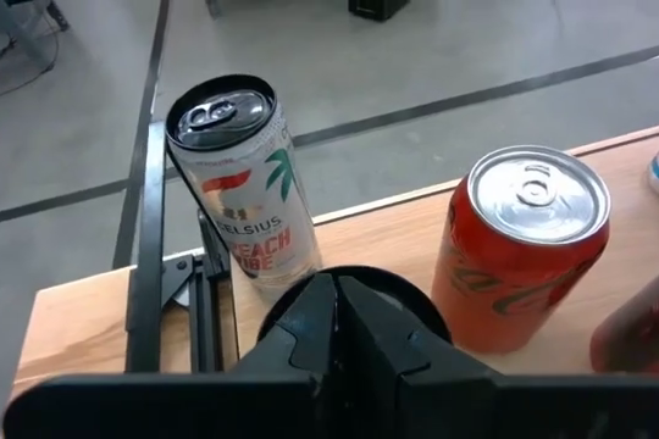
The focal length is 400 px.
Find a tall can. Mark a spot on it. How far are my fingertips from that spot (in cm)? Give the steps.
Where the fingertips would meet: at (335, 292), depth ≈ 11.0 cm
Tall can: at (527, 224), depth ≈ 15.6 cm
Ahead = object depth − fingertip depth = 15.6 − 11.0 = 4.6 cm
Right of the fingertips ≈ 8.1 cm
Down from the fingertips ≈ -1.8 cm
Total distance = √(ahead² + right² + down²) = √(4.6² + 8.1² + (-1.8)²) = 9.5 cm
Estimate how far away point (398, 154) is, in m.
1.565
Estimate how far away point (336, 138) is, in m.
1.683
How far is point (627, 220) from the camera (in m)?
0.281
